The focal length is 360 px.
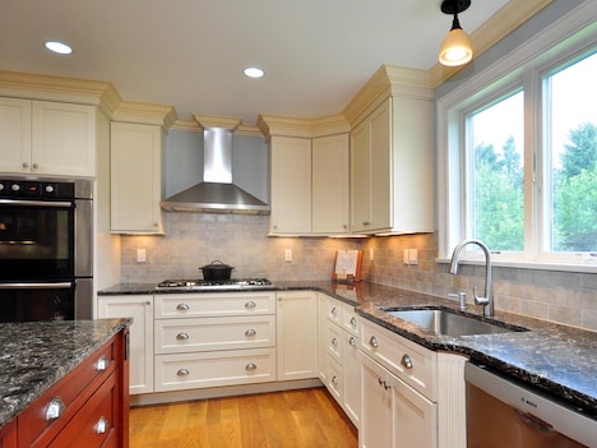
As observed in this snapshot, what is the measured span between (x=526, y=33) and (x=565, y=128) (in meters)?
0.53

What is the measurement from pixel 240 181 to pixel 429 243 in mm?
1949

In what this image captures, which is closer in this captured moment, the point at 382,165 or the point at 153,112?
the point at 382,165

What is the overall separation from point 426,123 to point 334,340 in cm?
168

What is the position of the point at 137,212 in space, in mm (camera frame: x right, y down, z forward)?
(-1340, -89, 3120)

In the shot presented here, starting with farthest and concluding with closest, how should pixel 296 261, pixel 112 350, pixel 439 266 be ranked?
pixel 296 261, pixel 439 266, pixel 112 350

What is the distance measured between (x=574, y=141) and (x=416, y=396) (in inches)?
52.4

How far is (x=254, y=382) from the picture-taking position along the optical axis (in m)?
2.90

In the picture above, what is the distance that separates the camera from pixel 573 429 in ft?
2.52

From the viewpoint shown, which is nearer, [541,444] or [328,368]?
[541,444]

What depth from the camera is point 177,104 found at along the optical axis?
3098 mm

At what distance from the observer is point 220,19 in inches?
77.3

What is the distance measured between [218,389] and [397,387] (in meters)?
1.90

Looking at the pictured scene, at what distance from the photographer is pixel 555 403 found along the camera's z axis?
818 millimetres

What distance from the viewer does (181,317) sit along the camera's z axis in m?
2.82

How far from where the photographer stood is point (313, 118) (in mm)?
3317

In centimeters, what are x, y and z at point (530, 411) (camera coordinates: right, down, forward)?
(61, 50, 88)

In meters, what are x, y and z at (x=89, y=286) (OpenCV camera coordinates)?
(-1.48, 0.45, 2.67)

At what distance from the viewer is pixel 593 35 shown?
1459 millimetres

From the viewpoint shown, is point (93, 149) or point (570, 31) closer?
point (570, 31)

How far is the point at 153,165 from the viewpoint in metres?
3.17

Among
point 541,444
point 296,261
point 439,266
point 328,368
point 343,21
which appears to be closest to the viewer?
point 541,444

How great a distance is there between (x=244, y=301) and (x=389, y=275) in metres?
1.22
